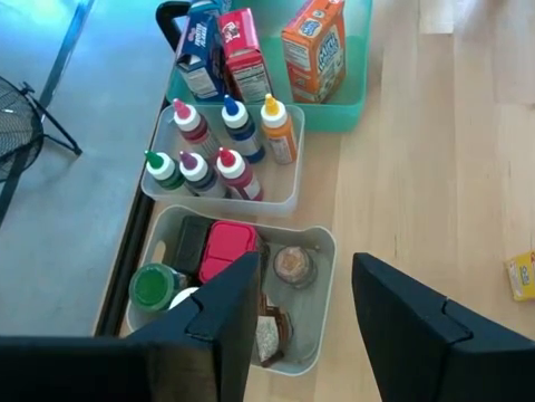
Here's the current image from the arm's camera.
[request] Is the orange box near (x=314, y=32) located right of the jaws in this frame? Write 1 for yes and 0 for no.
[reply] 1
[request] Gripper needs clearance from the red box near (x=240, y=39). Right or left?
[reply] right
